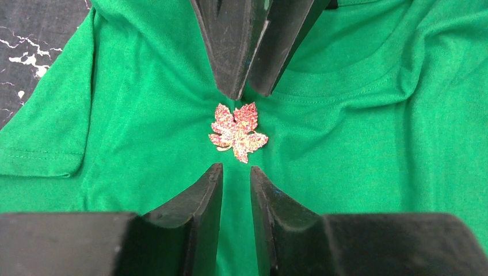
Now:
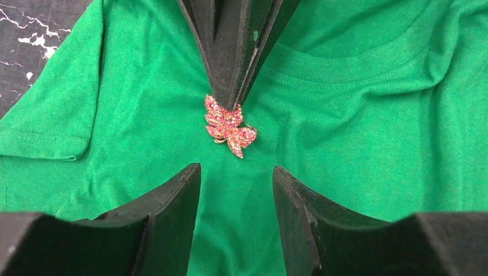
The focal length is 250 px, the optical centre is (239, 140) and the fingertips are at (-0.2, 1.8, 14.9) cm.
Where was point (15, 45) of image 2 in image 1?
[6, 64]
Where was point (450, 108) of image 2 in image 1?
[420, 120]
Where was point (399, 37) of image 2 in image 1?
[374, 53]
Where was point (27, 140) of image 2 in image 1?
[21, 158]
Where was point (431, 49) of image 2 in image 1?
[402, 65]
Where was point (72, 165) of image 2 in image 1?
[66, 182]
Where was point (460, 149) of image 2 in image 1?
[430, 157]
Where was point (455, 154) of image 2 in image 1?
[426, 162]
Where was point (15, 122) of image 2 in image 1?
[8, 141]
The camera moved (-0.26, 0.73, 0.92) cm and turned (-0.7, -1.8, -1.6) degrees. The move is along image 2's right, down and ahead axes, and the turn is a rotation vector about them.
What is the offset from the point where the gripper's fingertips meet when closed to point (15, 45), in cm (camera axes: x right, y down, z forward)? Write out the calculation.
Same point in image 1: (6, 64)
Lens distortion: small
With the camera's turn undone = (6, 64) rotated by (0.7, 1.8, 1.6) degrees = (22, 57)
Shift in y = 57 - 45 = 12 px
Pixels from centre = 57 - 140 = -83 px
Depth = (focal length * move down - pixels from centre * move ahead) / shift = (250 * 0.73 - (-83) * 0.92) / 12 = (182.5 - (-76.36)) / 12 = 258.86 / 12 = 21.6 cm
Right of the camera: about -19.7 cm
Down from the camera: about -8.3 cm
From the fingertips = (right, down, depth) - fingertips = (-19.7, -8.3, 21.6) - (-0.2, 1.8, 14.9) = (-19.5, -10.1, 6.7) cm
Would the fingertips close on that exact spot? no
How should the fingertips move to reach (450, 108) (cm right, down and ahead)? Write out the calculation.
Same point in image 1: (420, 120)
Lens distortion: small
With the camera's turn undone = (420, 120) rotated by (0.7, 1.8, 1.6) degrees = (433, 122)
Shift in x = 433 - 450 = -17 px
Pixels from centre = 433 - 239 = 194 px
Depth = (focal length * move right - pixels from centre * move ahead) / shift = (250 * (-0.26) - 194 * 0.92) / (-17) = (-65 - 178.48) / (-17) = -243.48 / (-17) = 14.3 cm
Right of the camera: about 12.3 cm
Down from the camera: about -1.9 cm
From the fingertips = (right, down, depth) - fingertips = (12.3, -1.9, 14.3) - (-0.2, 1.8, 14.9) = (12.5, -3.7, -0.6) cm
Would the fingertips close on that exact spot? no
